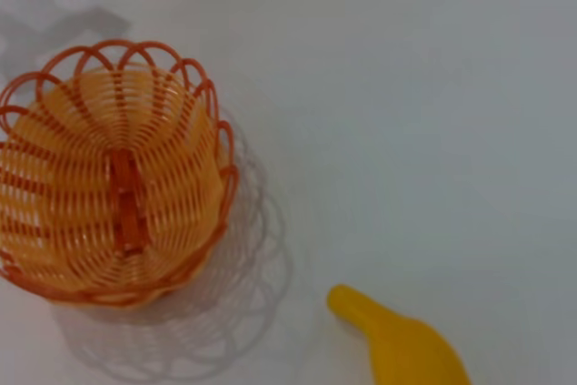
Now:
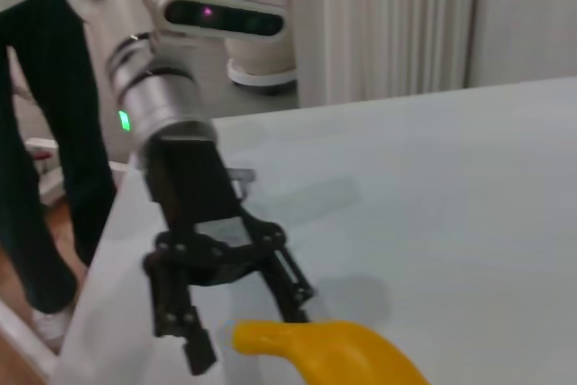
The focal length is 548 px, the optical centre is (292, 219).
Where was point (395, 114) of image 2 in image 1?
out of view
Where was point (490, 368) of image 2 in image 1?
[224, 38]
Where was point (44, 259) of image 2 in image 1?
out of view
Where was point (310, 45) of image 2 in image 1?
out of view
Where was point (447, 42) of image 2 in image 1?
out of view
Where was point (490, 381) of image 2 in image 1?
[224, 46]
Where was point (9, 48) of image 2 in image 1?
out of view
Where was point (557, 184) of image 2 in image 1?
out of view
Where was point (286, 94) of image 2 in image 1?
out of view
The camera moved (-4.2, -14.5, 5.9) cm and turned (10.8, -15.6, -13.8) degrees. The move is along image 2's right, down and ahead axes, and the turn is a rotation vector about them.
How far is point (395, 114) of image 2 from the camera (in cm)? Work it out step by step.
In image 1: out of view, so can't triangulate
Estimated depth ≈ 64.1 cm
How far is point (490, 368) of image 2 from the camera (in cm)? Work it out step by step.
In image 1: (224, 38)
Lens distortion: small
Corrected for the turn = (224, 38) rotated by (-10.8, 15.6, 13.8) degrees = (405, 152)
Shift in y = 152 - 368 = -216 px
Pixels from centre = 152 - 219 = -67 px
Depth = (focal length × move down - pixels from centre × move ahead) / shift = (548 × (-14.5) - (-67) × 5.9) / (-216) = (-7946 - (-395.3)) / (-216) = -7550.7 / (-216) = 35.0 cm
